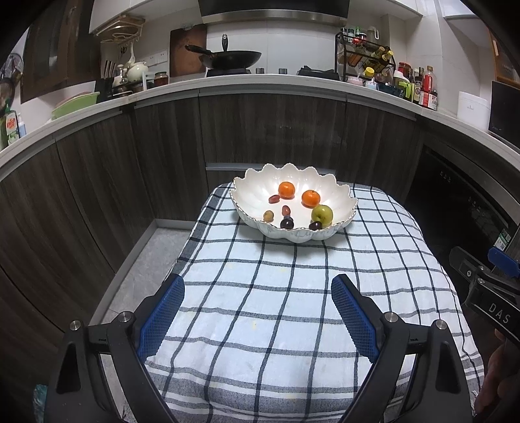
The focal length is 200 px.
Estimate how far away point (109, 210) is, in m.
0.71
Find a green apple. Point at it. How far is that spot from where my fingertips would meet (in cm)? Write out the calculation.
Where the fingertips would meet: pixel (257, 273), depth ≈ 13.1 cm
Green apple: pixel (322, 213), depth ≈ 40.1 cm
Forward = object depth − fingertip depth = 40.1 − 13.1 = 27.0 cm
Right of the fingertips ≈ 13.5 cm
Down from the fingertips ≈ -5.2 cm
Total distance = √(forward² + right² + down²) = √(27.0² + 13.5² + (-5.2)²) = 30.6 cm
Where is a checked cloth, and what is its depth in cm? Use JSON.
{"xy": [257, 344], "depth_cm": 23.2}
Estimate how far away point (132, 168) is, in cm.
83.9
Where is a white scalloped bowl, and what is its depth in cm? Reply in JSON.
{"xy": [250, 194], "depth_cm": 49.1}
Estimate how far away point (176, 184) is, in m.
0.95
